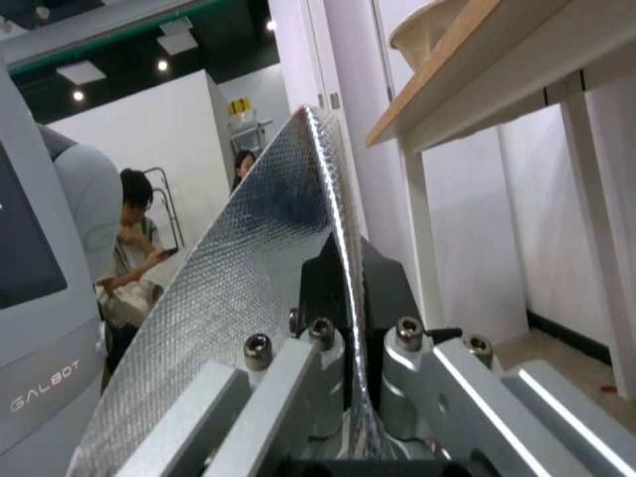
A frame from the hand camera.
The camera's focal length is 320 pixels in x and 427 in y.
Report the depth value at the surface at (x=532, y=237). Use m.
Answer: 1.19 meters
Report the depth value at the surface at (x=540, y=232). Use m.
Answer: 1.15 meters
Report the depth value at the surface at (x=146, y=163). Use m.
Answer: 3.02 meters
